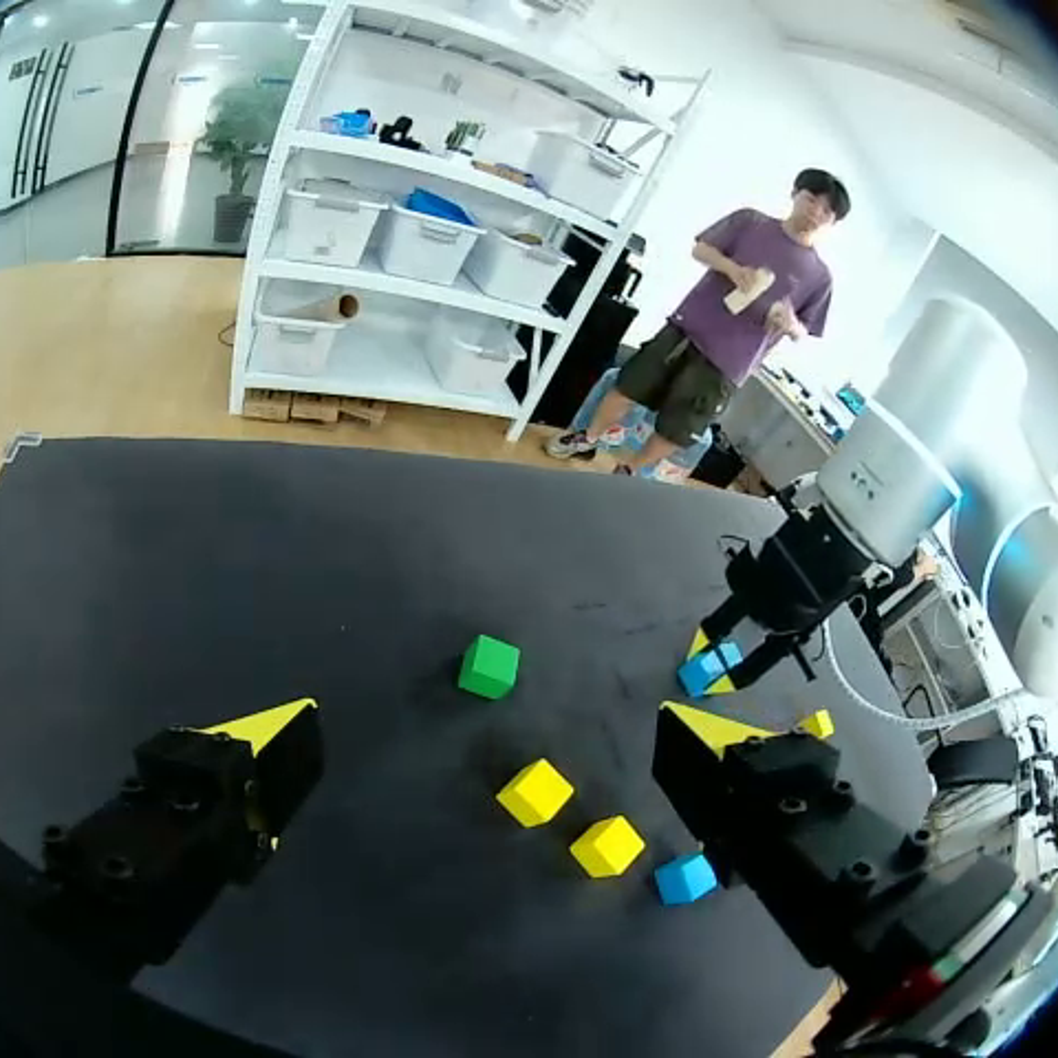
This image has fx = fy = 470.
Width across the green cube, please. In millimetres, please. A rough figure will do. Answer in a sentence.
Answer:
A gripper closing on the green cube needs an opening of about 39 mm.
